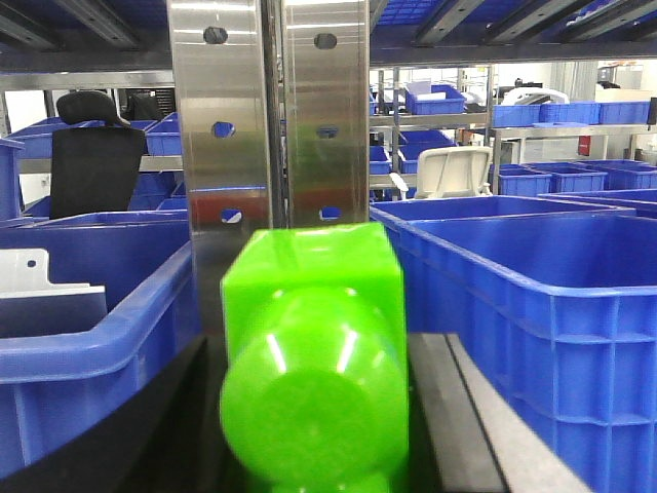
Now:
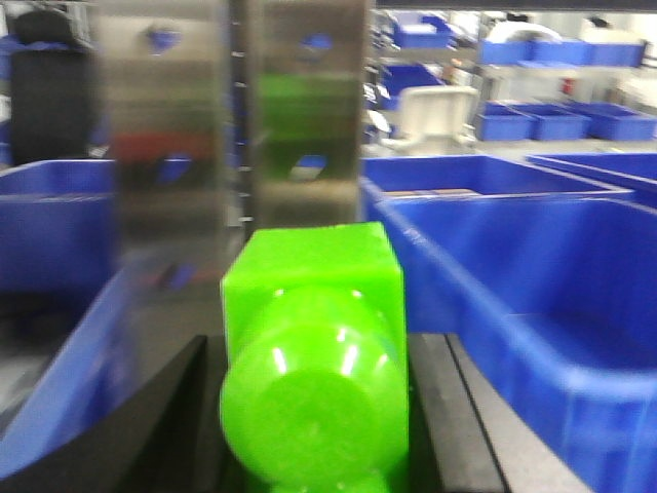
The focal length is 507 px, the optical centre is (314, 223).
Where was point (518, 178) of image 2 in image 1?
[531, 211]
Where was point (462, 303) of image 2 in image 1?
[469, 273]
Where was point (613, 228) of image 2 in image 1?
[620, 239]
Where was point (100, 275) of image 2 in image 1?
hidden
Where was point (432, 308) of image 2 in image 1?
[446, 292]
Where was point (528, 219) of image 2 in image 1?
[538, 235]
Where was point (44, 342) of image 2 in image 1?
hidden
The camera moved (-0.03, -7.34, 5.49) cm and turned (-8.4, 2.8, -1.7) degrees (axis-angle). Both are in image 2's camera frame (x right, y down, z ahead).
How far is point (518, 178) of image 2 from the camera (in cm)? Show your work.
In image 1: (531, 211)
Lens distortion: small
Without the rotation = (531, 211) rotated by (8.4, -2.8, 1.7) degrees = (506, 143)
Parallax in y = 143 - 178 = -35 px
Pixels from centre = 143 - 223 = -80 px
Depth = (focal length * move down - pixels from centre * move ahead) / parallax = (507 * (-7.34) - (-80) * 5.49) / (-35) = (-3721.38 - (-439.2)) / (-35) = -3282.18 / (-35) = 93.8 cm
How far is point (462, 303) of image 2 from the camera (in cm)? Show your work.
In image 1: (469, 273)
Lens distortion: small
Without the rotation = (469, 273) rotated by (8.4, -2.8, 1.7) degrees = (441, 202)
Parallax in y = 202 - 303 = -101 px
Pixels from centre = 202 - 223 = -21 px
Depth = (focal length * move down - pixels from centre * move ahead) / parallax = (507 * (-7.34) - (-21) * 5.49) / (-101) = (-3721.38 - (-115.29)) / (-101) = -3606.09 / (-101) = 35.7 cm
